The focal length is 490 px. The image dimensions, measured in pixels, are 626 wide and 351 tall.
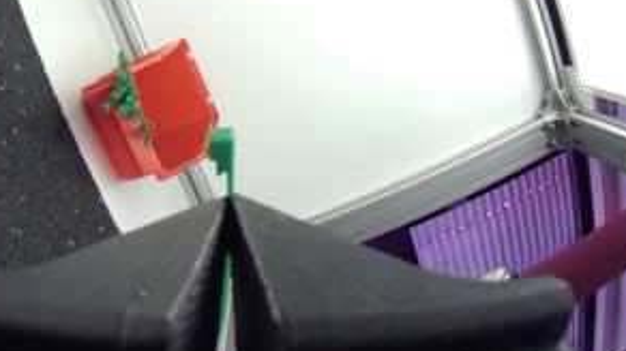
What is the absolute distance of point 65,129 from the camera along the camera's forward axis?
0.466m

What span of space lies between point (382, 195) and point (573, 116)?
16.48 inches

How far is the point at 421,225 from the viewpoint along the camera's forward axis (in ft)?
9.581

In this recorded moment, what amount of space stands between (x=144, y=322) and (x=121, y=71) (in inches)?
19.31

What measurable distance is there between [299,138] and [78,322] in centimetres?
88.4

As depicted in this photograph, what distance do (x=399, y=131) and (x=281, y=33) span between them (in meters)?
0.296

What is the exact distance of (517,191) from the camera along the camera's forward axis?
2.925 meters

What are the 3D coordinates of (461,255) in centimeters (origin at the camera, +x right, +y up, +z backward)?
(97.0, -54.3, -304.2)

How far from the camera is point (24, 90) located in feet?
1.323

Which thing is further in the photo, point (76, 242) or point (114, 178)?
point (114, 178)

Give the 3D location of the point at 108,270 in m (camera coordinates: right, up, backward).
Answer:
(-0.024, -0.012, -0.055)

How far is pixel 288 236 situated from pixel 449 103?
0.903m

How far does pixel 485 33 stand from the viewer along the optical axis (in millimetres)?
887

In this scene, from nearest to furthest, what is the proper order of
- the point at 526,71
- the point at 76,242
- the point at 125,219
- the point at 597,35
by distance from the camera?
the point at 76,242, the point at 125,219, the point at 597,35, the point at 526,71

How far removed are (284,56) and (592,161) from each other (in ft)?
8.903

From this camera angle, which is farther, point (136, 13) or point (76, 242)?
point (136, 13)

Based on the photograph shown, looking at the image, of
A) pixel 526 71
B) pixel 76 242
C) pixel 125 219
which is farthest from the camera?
pixel 526 71

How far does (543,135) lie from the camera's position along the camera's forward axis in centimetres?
94.3

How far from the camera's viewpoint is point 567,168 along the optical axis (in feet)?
9.571

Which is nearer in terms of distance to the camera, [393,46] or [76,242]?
[76,242]

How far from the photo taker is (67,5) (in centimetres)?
59.9

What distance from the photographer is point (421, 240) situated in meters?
2.969

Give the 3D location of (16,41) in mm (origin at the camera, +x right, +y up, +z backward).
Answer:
(-296, 126, -408)
